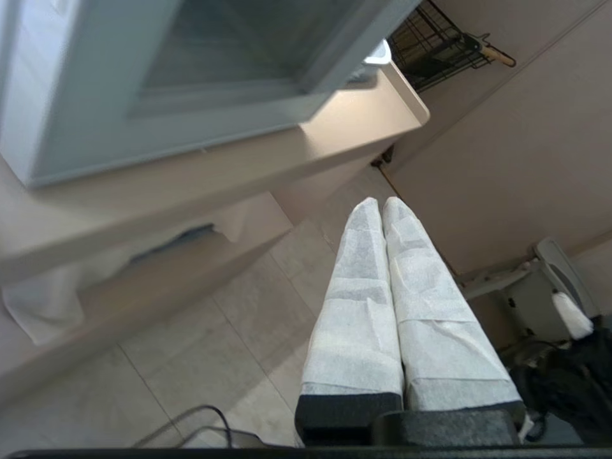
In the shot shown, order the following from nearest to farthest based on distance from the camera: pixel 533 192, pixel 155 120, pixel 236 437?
pixel 155 120 < pixel 236 437 < pixel 533 192

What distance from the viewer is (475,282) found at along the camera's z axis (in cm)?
183.3

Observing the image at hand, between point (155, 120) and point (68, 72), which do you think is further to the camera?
point (155, 120)

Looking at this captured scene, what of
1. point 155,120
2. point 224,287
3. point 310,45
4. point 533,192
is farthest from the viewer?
point 533,192

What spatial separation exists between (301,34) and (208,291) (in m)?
1.083

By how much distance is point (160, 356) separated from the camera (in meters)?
1.274

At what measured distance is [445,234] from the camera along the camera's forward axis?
7.717ft

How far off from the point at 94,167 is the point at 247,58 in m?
0.171

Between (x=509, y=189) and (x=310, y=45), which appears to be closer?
(x=310, y=45)

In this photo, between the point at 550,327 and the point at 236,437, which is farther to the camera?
the point at 550,327

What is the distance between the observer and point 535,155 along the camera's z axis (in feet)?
6.265

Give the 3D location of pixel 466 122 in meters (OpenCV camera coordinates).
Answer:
(0.818, -0.544, 2.047)

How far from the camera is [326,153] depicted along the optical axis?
0.650 meters

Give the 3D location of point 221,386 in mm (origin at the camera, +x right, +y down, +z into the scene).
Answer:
(-265, 500, 1349)

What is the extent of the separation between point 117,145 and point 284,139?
0.898 ft

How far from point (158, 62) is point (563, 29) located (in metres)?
1.933

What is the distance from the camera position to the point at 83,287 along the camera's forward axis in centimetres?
81.3

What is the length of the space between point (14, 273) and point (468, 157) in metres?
2.082

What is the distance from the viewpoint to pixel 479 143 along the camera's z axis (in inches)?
80.55

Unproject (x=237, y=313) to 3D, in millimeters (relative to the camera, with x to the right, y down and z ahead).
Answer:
(-236, 298, 1495)

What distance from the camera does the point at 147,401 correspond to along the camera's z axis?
1.198 m

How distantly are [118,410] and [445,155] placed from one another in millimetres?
1838

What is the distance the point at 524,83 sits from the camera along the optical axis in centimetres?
182.9
